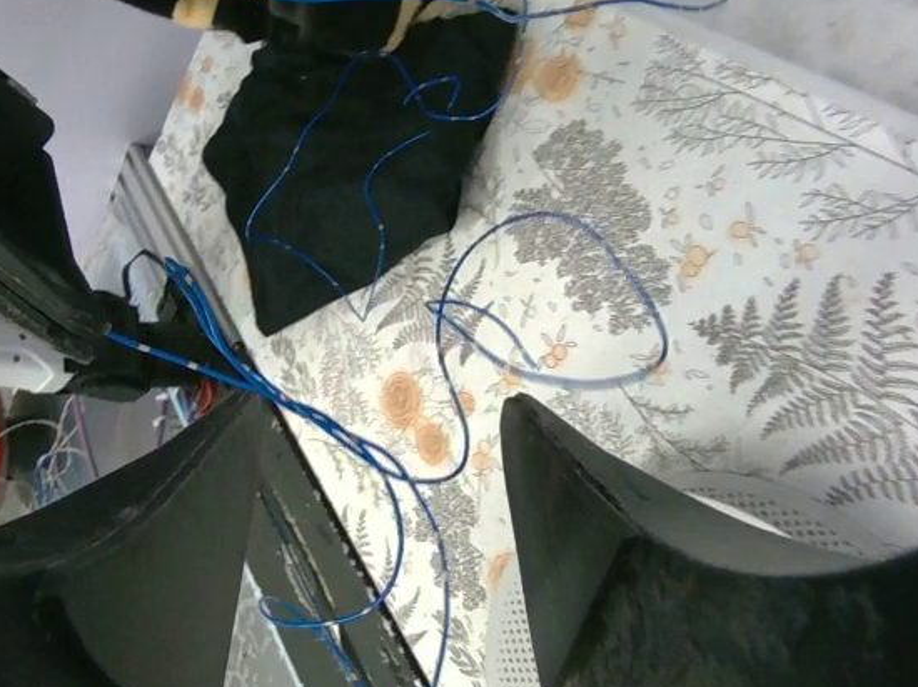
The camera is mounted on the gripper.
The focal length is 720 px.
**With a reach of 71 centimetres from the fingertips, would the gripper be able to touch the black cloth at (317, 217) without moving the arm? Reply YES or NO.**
YES

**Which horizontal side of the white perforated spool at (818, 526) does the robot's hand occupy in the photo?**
left

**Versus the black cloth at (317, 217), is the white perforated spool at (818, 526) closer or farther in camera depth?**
closer

